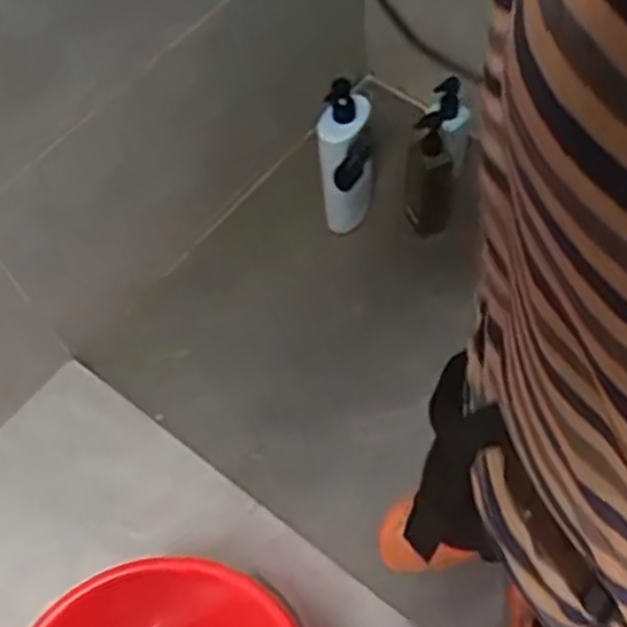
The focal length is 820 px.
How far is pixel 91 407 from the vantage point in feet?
4.33

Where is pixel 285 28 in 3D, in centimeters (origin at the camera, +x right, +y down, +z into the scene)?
(-4.4, -45.7, 132.7)

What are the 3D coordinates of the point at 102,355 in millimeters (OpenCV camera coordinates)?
(-346, 70, 1368)

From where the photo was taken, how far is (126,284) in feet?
4.53

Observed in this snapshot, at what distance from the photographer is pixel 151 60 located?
114.3 centimetres

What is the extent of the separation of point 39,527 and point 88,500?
0.08m

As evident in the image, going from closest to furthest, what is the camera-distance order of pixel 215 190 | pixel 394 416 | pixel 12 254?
pixel 12 254, pixel 394 416, pixel 215 190

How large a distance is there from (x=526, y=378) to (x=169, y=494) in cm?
100.8

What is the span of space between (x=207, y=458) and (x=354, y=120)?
0.56m

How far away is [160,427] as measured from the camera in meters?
1.30

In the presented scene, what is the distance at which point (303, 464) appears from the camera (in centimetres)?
126.5

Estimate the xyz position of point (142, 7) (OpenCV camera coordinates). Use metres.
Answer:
(-0.214, -0.385, 1.055)

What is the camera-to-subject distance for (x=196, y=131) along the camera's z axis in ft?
4.40

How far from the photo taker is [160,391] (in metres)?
1.34

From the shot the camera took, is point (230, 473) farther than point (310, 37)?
No

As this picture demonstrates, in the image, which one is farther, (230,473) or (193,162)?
(193,162)

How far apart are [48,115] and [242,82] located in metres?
0.39

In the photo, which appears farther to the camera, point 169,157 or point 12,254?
point 169,157

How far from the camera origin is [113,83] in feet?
3.66

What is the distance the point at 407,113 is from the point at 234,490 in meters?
0.71

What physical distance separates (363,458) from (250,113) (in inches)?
24.41

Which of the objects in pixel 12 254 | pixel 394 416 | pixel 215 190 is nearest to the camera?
pixel 12 254

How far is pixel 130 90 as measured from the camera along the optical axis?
3.779 feet
